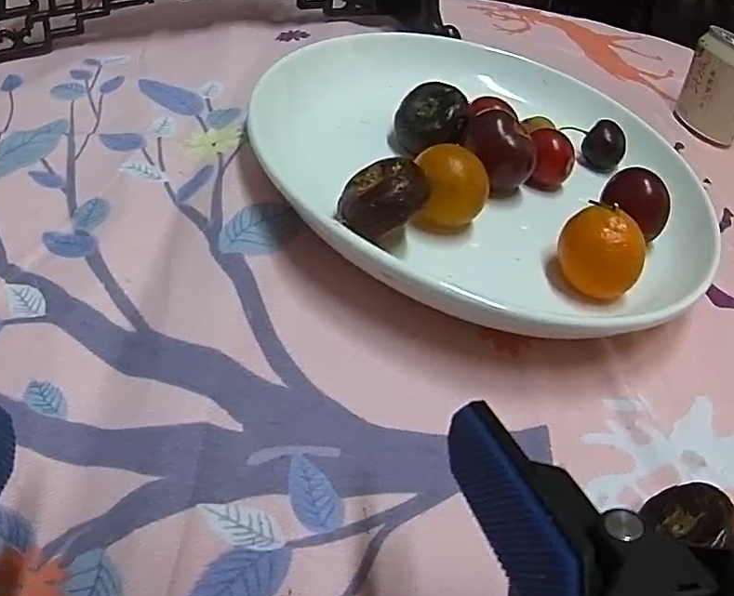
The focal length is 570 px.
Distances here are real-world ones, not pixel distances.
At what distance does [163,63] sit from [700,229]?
346 millimetres

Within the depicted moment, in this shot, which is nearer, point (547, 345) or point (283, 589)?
point (283, 589)

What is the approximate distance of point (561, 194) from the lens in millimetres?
303

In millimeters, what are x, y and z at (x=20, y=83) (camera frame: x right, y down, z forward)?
(-224, -142, 307)

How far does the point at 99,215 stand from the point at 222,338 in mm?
92

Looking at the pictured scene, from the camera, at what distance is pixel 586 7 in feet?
3.367

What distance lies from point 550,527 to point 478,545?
95mm

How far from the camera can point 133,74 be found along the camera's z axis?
0.323 metres

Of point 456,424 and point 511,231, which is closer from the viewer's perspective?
point 456,424

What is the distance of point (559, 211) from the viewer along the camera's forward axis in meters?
0.291

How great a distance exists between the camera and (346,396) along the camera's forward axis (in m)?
0.198

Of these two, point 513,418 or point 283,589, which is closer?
point 283,589

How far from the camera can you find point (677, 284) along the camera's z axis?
24.3 cm

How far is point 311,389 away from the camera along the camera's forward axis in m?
0.197

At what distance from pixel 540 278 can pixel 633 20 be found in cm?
110.3

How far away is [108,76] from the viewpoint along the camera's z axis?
0.317m

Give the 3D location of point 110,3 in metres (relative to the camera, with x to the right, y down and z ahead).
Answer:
(-0.174, -0.210, 0.337)
